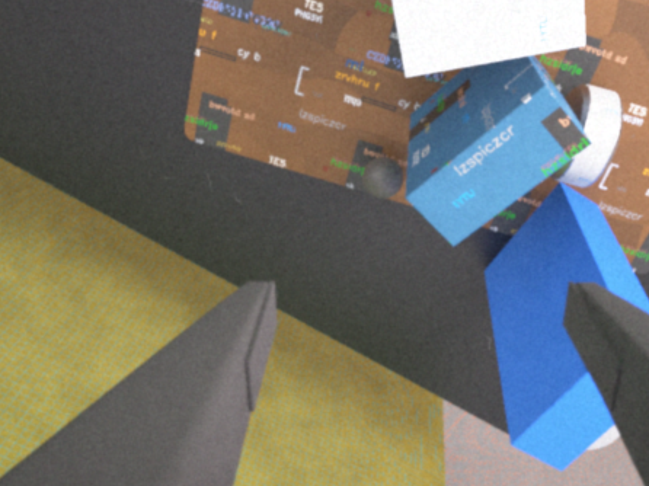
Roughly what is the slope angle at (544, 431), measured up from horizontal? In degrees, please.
0 deg
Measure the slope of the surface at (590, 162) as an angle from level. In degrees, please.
11 deg
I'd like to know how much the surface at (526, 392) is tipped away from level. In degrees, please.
90 deg
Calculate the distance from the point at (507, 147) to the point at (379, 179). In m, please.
0.19 m
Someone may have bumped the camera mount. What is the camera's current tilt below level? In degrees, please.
59 deg
